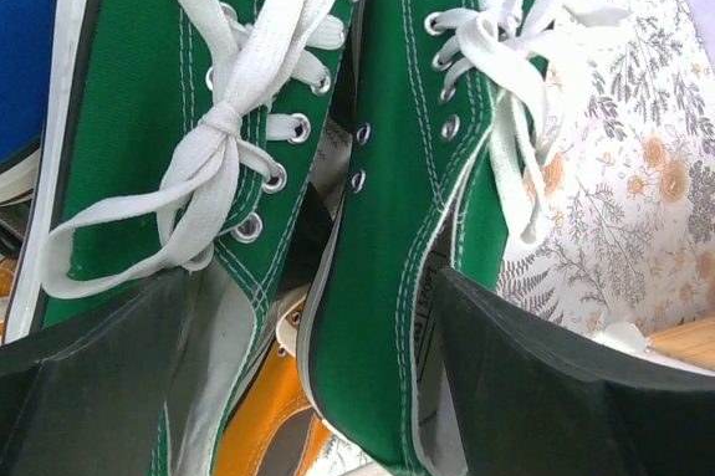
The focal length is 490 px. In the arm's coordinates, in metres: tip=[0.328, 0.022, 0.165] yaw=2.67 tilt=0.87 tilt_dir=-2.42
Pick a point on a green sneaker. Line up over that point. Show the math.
Green sneaker: at (464, 3)
Going straight down, the gripper lands at: (208, 227)
Error right in the picture ≈ 0.060 m
Error up in the picture ≈ 0.092 m
Picture right, in the arm's axes = (cos(yaw), sin(yaw)) = (cos(2.67), sin(2.67)) = (-0.891, 0.454)
Picture up, in the arm's axes = (-sin(yaw), cos(yaw)) = (-0.454, -0.891)
Move = error right × picture right + error up × picture up = 0.060 × (-0.891, 0.454) + 0.092 × (-0.454, -0.891) = (-0.095, -0.055) m
Target = tip + move = (0.328, 0.022) + (-0.095, -0.055) = (0.233, -0.033) m
Distance to move = √((-0.095)² + (-0.055)²) = 0.110 m
Lined up before the move (within 0.02 m)? 0.110 ≥ 0.02, so no
